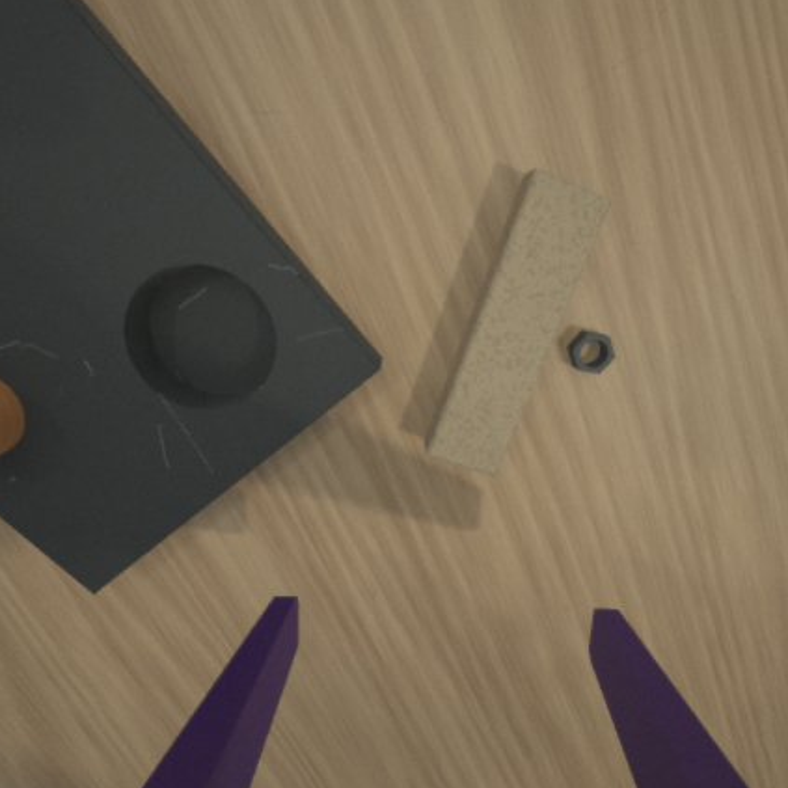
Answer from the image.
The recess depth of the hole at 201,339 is 1 cm.
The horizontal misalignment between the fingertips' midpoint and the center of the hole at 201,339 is 8 cm.
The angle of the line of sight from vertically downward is 17 deg.
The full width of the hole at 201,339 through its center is 3 cm.
